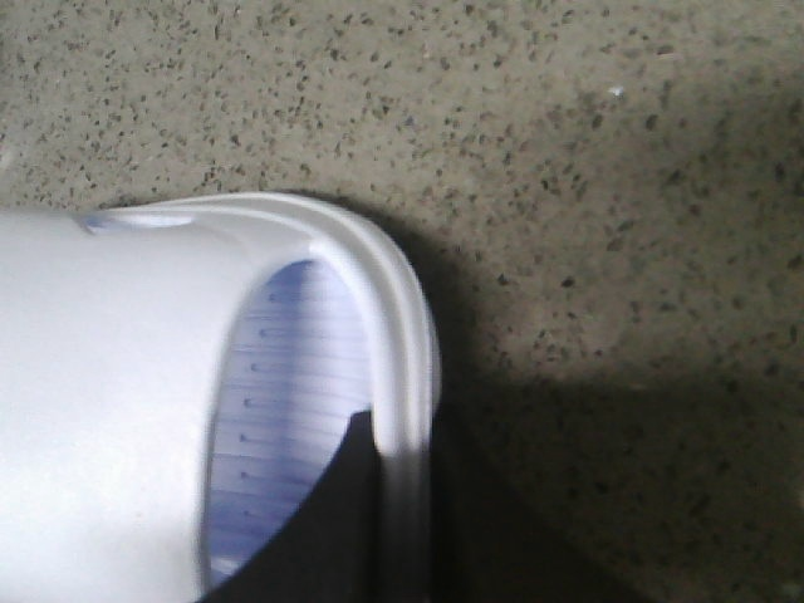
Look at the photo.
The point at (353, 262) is 2.9 centimetres above the floor.
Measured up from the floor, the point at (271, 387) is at 1.5 centimetres.
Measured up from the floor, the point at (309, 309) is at 1.8 centimetres.
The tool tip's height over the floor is 2.2 centimetres.
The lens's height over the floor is 13.0 centimetres.
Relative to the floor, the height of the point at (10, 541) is 4.2 centimetres.
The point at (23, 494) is 4.3 centimetres above the floor.
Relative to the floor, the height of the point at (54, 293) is 3.6 centimetres.
